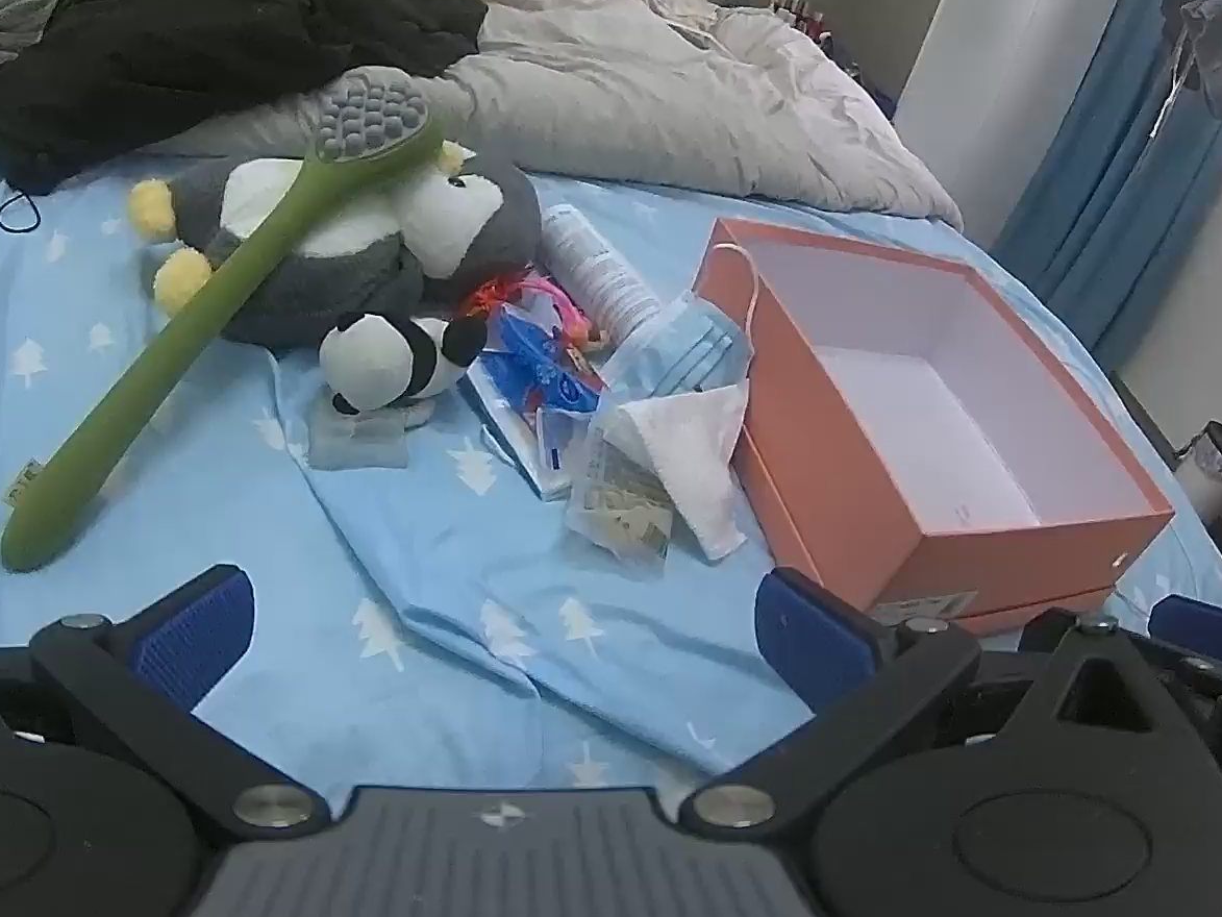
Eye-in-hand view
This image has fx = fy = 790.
Give me the direct distance from the orange box seen at [922, 455] to the black garment seen at [170, 32]. Give it in cm.
=> 78.6 cm
Can you tell how far the orange box is from the camera (cm)?
=> 62.1 cm
What depth would a depth sensor at the camera report for the small panda plush seen at [378, 356] (cm)?
=> 48.2 cm
How wide does the hand have to open to take the small panda plush seen at [378, 356] (cm)?
=> 5.6 cm
The long green brush — depth (cm)?
=> 53.8 cm
